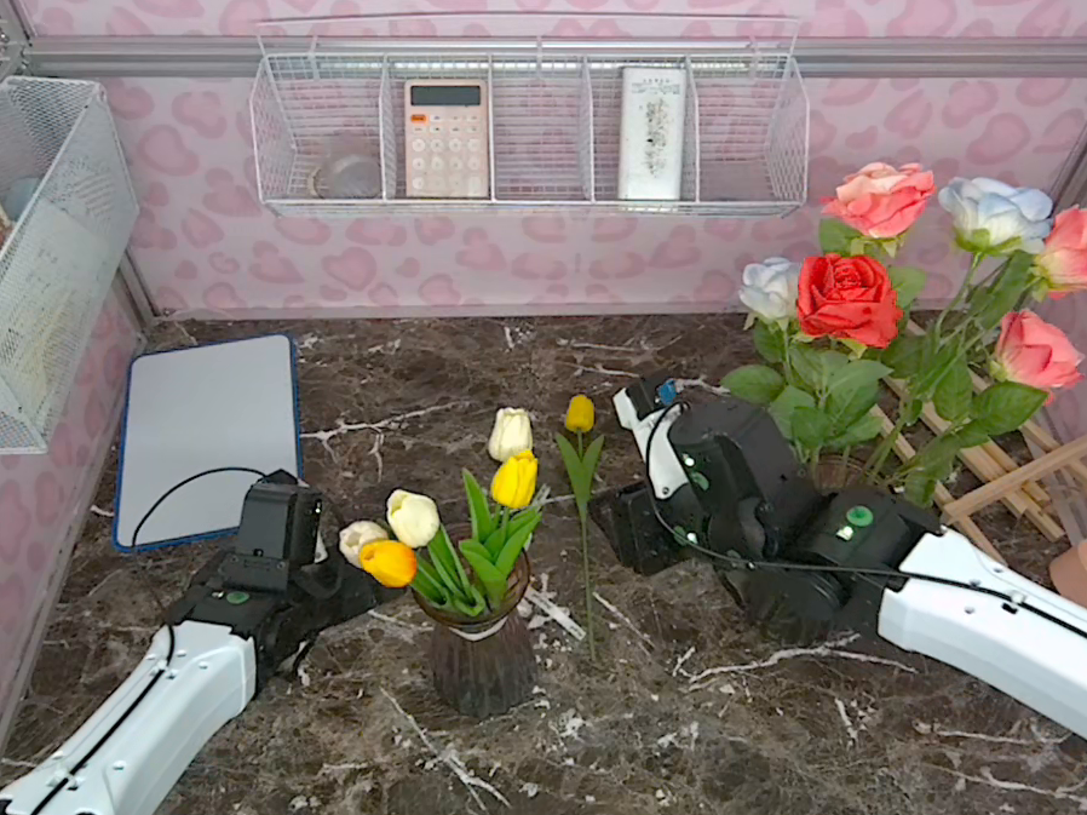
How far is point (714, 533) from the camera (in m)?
0.63
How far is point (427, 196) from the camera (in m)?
0.97
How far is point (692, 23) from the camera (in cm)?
97.0
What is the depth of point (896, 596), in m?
0.52
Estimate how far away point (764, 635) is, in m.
0.92
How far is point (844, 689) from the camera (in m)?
0.90
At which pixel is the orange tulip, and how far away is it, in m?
(386, 562), 0.649 m
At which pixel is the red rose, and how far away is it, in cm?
(851, 298), 67.3 cm
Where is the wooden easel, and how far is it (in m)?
(1007, 474), 1.022 m
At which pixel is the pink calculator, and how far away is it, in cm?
(446, 120), 95.3 cm
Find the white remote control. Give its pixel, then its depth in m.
(651, 96), 0.937 m
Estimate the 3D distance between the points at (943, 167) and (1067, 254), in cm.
44.9
